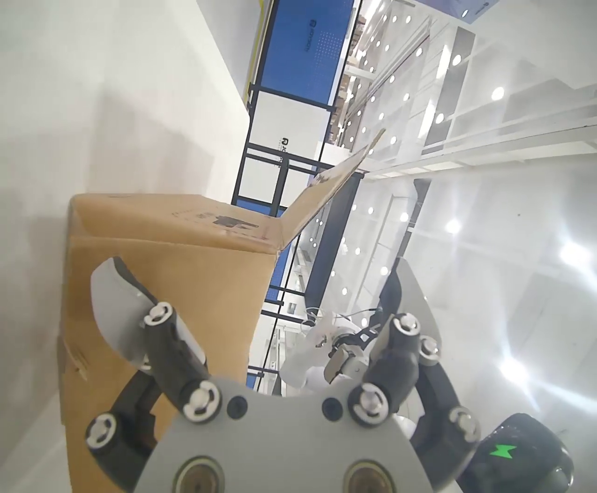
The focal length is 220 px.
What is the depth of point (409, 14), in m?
3.930
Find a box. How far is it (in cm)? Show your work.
Position in the image: (204, 256)
Opposite edges: (69, 225), (254, 328)
Apparent size = √((254 − 69)² + (328 − 225)²) = 212 px
Physical size ≈ 16.2 cm
Distance = focal length × physical size ÷ apparent size = 220 × 16.2 ÷ 212 = 16.8 cm
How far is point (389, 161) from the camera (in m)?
5.518
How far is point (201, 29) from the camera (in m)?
0.264
